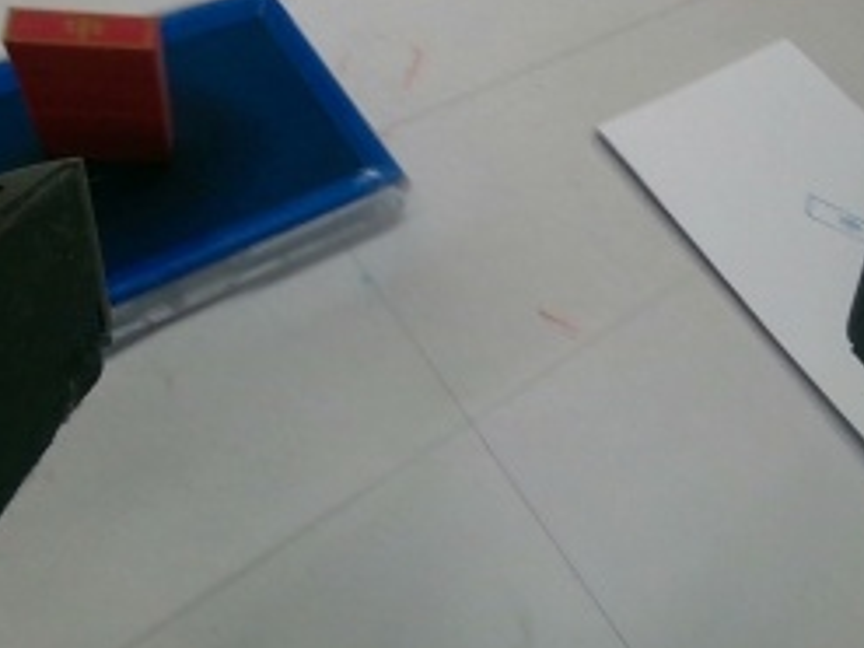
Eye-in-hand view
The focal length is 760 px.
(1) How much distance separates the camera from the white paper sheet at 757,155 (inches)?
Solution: 10.6
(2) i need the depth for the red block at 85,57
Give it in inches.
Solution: 6.8
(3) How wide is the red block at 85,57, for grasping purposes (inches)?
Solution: 1.3
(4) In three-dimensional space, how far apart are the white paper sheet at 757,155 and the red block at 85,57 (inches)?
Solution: 8.6
